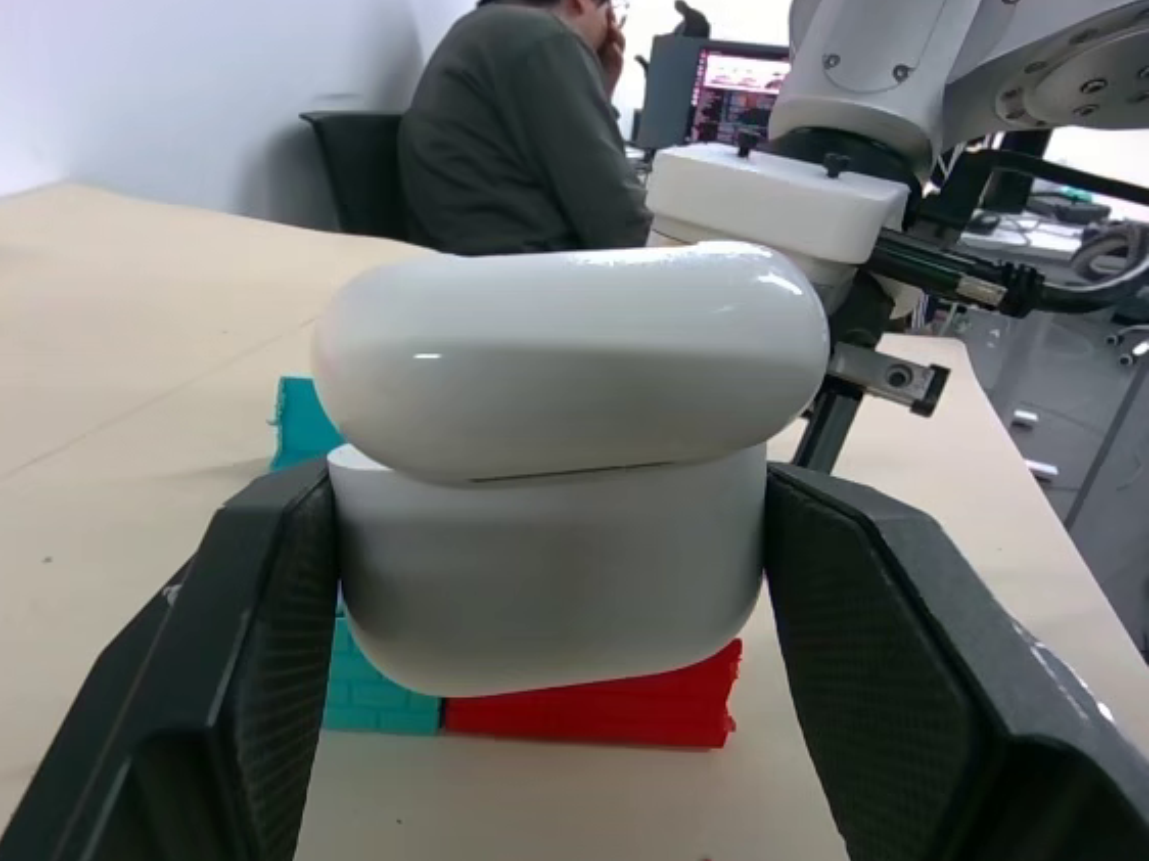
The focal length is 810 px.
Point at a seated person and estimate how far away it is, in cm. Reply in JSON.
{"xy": [516, 138], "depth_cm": 98.6}
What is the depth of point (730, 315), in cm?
7.9
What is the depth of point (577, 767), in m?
0.202
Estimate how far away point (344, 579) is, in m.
0.093
